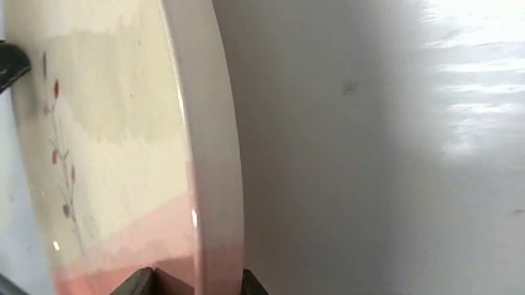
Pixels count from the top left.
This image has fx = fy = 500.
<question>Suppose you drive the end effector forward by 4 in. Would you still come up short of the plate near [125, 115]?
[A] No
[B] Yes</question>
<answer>A</answer>
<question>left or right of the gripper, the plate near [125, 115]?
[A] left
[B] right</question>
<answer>A</answer>
